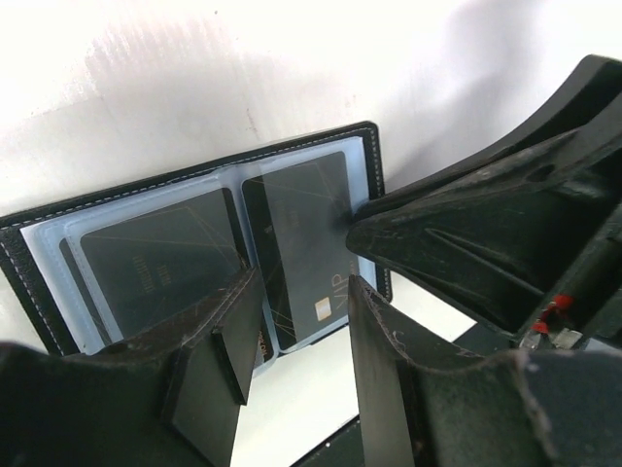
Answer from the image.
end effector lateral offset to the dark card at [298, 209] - left by 3 mm
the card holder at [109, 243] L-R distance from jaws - left by 65 mm
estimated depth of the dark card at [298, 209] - 163 mm
